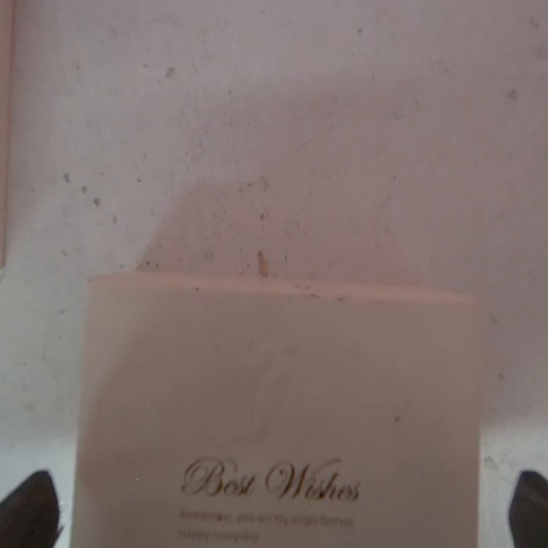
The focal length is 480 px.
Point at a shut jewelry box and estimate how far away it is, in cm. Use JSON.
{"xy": [277, 445], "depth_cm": 10.8}
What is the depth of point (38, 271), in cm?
14.2
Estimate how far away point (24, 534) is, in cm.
8.0
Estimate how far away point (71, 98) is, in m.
0.144
